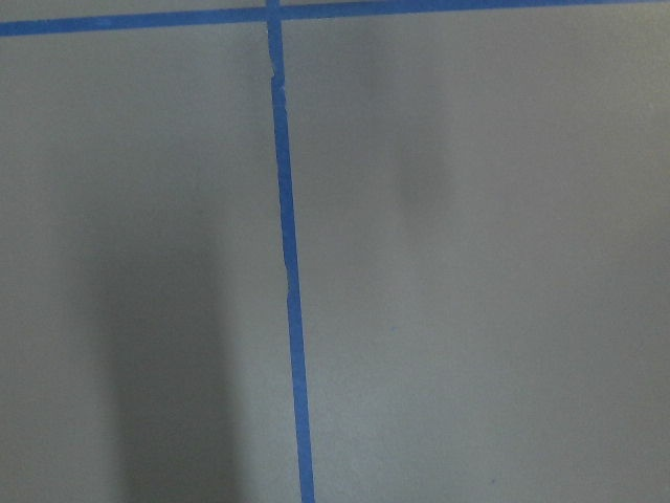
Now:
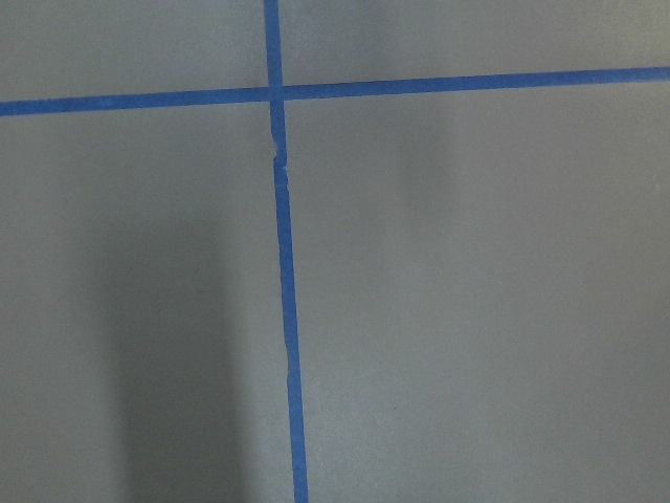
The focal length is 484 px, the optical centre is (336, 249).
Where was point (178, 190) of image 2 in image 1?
[177, 109]
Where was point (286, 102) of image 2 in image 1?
[283, 22]
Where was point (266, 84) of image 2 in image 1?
[263, 4]
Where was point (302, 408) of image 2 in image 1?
[301, 326]
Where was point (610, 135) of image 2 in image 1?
[604, 56]
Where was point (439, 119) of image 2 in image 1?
[435, 40]
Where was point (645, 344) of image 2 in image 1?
[639, 263]
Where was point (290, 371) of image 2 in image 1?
[289, 290]
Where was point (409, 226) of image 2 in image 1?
[406, 146]
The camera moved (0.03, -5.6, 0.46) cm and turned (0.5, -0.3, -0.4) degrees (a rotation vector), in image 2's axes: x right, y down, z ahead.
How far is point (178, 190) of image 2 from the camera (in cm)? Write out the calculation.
Match in image 1: (177, 109)
Lens distortion: small
Without the rotation = (177, 109) rotated by (-0.5, 0.3, 0.4) degrees = (181, 113)
Disparity in y = 113 − 190 = -77 px
Pixels from centre = 113 − 249 = -136 px
Depth = (focal length × move down − pixels from centre × move ahead) / disparity = (484 × (-5.6) − (-136) × 0.46) / (-77) = (-2710.4 − (-62.56)) / (-77) = -2647.84 / (-77) = 34.4 cm
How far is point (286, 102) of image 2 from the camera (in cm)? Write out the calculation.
Match in image 1: (283, 22)
Lens distortion: small
Without the rotation = (283, 22) rotated by (-0.5, 0.3, 0.4) degrees = (287, 27)
Disparity in y = 27 − 102 = -75 px
Pixels from centre = 27 − 249 = -222 px
Depth = (focal length × move down − pixels from centre × move ahead) / disparity = (484 × (-5.6) − (-222) × 0.46) / (-75) = (-2710.4 − (-102.12)) / (-75) = -2608.28 / (-75) = 34.8 cm
